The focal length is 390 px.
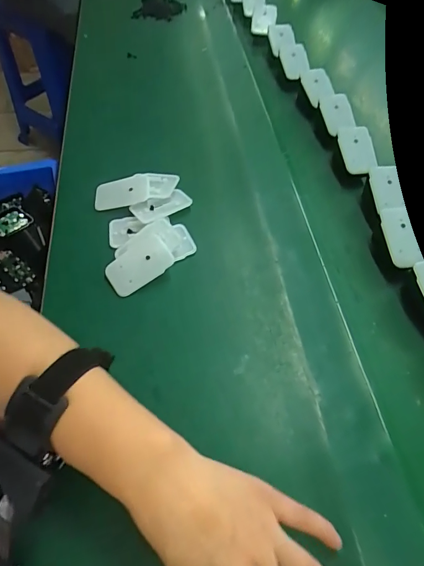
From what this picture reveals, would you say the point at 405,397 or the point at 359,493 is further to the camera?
the point at 405,397

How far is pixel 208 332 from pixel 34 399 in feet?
0.56

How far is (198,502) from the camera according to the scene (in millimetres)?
235

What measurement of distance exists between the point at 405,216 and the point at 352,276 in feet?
0.28

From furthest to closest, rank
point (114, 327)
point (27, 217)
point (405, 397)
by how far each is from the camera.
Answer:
point (27, 217) → point (114, 327) → point (405, 397)

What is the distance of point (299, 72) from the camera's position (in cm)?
55.0

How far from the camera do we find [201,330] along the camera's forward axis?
37.1 cm

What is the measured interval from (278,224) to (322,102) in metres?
0.20

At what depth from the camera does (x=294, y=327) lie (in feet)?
1.22

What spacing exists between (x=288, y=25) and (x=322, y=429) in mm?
596

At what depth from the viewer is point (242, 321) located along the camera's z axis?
1.234 feet

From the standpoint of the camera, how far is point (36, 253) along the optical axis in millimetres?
597

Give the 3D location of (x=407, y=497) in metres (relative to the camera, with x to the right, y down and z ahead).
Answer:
(0.150, 0.164, 0.296)

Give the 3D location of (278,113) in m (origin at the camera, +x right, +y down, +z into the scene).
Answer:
(0.106, -0.270, 0.614)

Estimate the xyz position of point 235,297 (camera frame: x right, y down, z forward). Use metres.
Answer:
(0.024, 0.014, 0.387)

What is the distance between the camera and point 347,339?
1.186 feet

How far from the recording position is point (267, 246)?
0.42m

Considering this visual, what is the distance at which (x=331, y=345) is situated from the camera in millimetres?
358

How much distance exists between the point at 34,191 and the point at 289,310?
52.0cm

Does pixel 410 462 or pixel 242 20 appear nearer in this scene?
pixel 410 462

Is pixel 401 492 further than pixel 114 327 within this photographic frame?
No

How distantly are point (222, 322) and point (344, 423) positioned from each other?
0.14 meters

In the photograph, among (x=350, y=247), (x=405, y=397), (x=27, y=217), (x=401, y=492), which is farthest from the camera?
(x=27, y=217)
